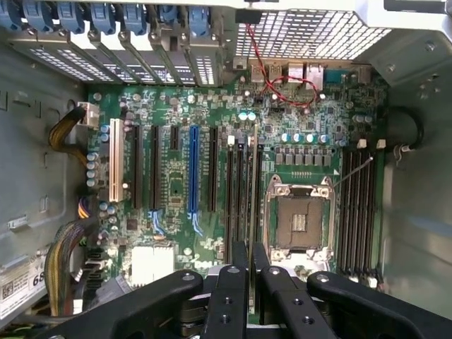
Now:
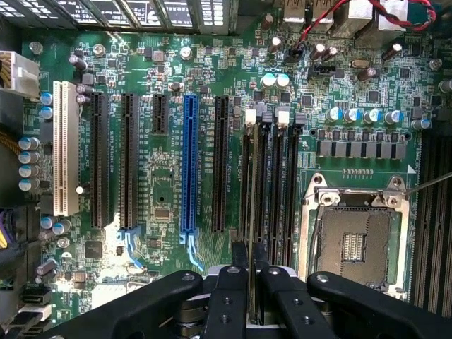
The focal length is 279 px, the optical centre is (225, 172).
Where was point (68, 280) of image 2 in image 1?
[115, 244]
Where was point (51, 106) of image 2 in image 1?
[107, 133]
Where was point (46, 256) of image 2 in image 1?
[101, 228]
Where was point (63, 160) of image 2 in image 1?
[116, 167]
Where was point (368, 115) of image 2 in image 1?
[306, 138]
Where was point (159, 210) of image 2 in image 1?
[174, 198]
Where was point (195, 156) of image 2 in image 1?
[197, 164]
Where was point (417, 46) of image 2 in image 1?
[338, 94]
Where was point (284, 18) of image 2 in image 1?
[252, 79]
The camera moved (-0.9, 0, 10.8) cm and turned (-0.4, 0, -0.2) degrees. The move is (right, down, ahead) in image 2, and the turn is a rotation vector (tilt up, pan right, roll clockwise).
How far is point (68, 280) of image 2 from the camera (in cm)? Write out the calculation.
Match in image 1: (115, 244)
Lens distortion: small
With the camera's turn undone = (115, 244) rotated by (0.4, 0, 0.2) degrees = (115, 242)
Shift in x = 115 − 68 = 47 px
Pixels from centre = 115 − 225 = -110 px
Depth = (focal length × move right − pixels from centre × move ahead) ÷ shift = (279 × (-0.9) − (-110) × 10.8) ÷ 47 = (-251.1 − (-1188)) ÷ 47 = 936.9 ÷ 47 = 19.9 cm
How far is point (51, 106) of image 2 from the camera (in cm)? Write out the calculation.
Match in image 1: (107, 133)
Lens distortion: small
With the camera's turn undone = (107, 133) rotated by (0.4, 0, 0.2) degrees = (107, 131)
Shift in x = 107 − 51 = 56 px
Pixels from centre = 107 − 225 = -118 px
Depth = (focal length × move right − pixels from centre × move ahead) ÷ shift = (279 × (-0.9) − (-118) × 10.8) ÷ 56 = (-251.1 − (-1274.4)) ÷ 56 = 1023.3 ÷ 56 = 18.3 cm
